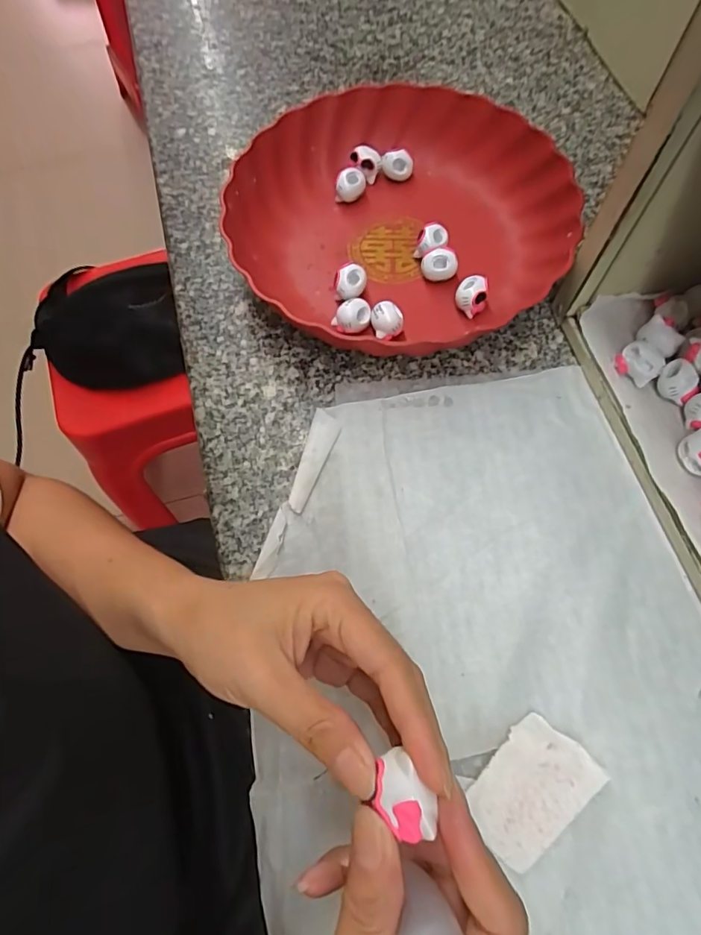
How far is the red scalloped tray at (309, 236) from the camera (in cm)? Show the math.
Opposite edges: (221, 220), (583, 220)
Physical span ≈ 26.6 cm
Span in the image = 583 − 221 = 362 px
Focal length ≈ 490 px
Depth = focal length × physical span / span in the image = 490 × 26.6 / 362 = 36.0 cm
